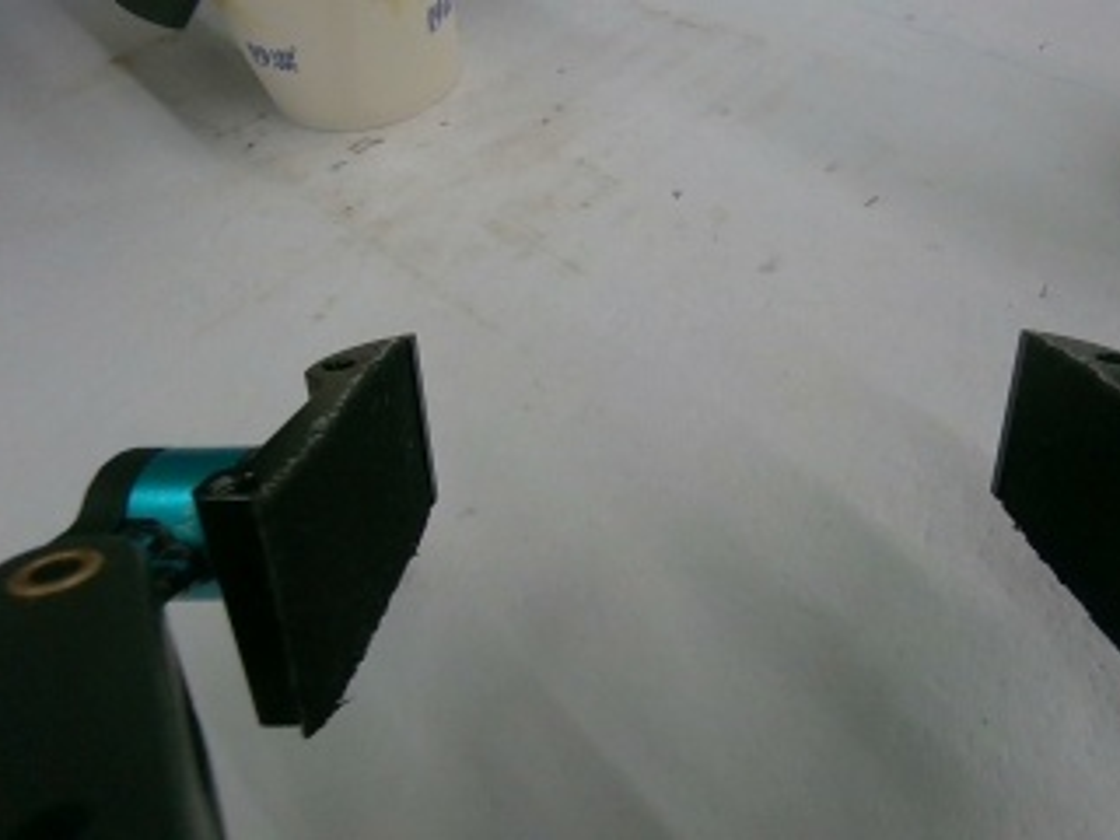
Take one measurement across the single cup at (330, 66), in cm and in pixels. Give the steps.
True size: about 5.2 cm
Opposite edges: (250, 66), (460, 66)
Size in the image = 460 - 250 = 210 px
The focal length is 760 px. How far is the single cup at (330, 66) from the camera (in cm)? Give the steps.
Depth = focal length * true size / size in the image = 760 * 5.2 / 210 = 18.8 cm
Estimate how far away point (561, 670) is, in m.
0.111
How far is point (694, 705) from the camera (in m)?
0.107
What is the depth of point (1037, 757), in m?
0.101
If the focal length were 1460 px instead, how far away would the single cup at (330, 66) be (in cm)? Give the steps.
Depth = focal length * true size / size in the image = 1460 * 5.2 / 210 = 36.2 cm
